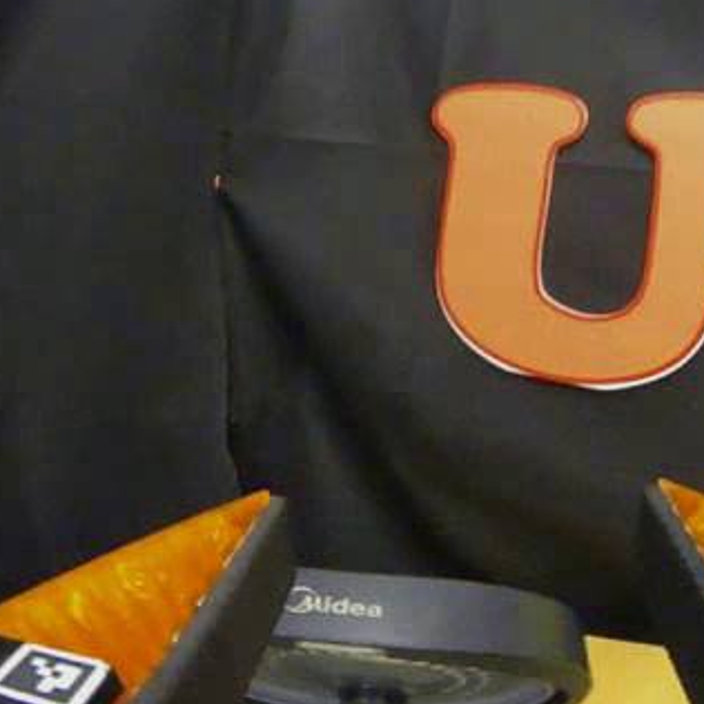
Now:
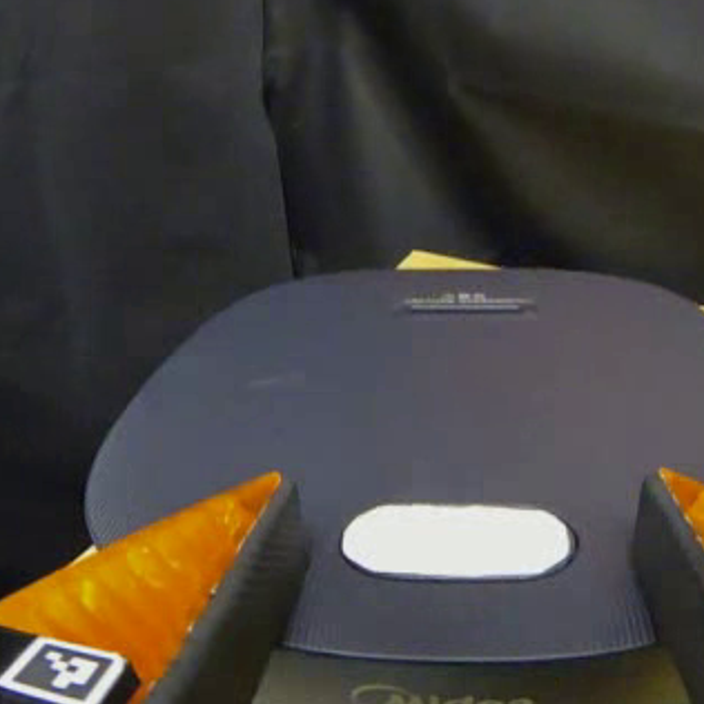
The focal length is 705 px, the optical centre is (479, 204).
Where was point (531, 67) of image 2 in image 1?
[466, 459]
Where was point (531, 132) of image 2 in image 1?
[465, 510]
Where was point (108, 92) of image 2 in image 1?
[84, 421]
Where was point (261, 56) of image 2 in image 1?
[226, 395]
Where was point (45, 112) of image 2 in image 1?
[28, 432]
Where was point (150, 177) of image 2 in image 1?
[124, 493]
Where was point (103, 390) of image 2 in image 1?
hidden
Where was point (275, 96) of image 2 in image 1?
[238, 437]
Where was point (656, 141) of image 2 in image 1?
[575, 531]
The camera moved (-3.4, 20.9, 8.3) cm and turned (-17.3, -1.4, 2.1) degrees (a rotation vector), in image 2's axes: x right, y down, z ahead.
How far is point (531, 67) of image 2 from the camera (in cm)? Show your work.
In image 1: (466, 459)
Lens distortion: too large to triangulate
Estimated depth ≈ 60.1 cm
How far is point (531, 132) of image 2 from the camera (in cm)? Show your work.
In image 1: (465, 510)
Lens distortion: too large to triangulate
Estimated depth ≈ 62.4 cm
